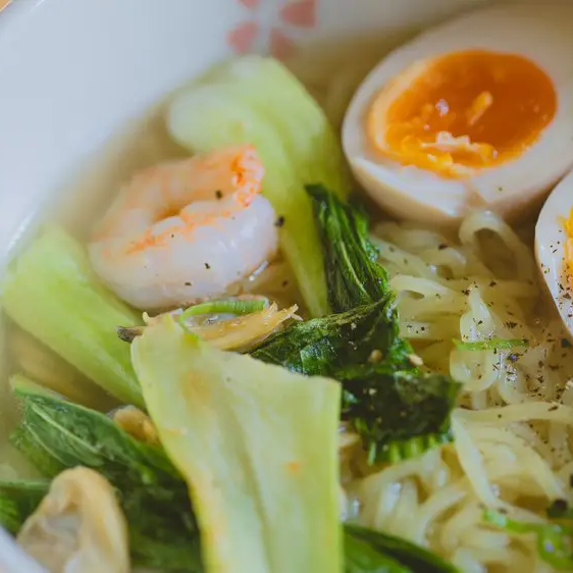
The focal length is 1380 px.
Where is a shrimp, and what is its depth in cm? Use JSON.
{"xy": [186, 230], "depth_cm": 26.9}
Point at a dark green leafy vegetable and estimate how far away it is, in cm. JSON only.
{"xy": [365, 347], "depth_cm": 25.4}
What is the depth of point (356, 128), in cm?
29.0
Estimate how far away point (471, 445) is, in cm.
24.6
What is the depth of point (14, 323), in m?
0.27
